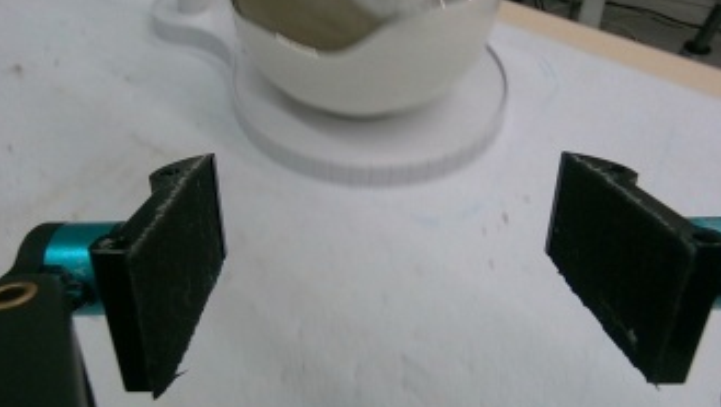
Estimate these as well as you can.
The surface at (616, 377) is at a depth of 18.7 centimetres.
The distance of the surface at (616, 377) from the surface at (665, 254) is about 13.3 centimetres.
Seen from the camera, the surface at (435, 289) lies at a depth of 20.9 centimetres.
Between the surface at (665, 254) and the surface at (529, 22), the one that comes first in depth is the surface at (665, 254).
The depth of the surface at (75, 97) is 28.6 centimetres.
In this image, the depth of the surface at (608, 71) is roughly 32.3 centimetres.
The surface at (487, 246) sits 22.5 centimetres from the camera.
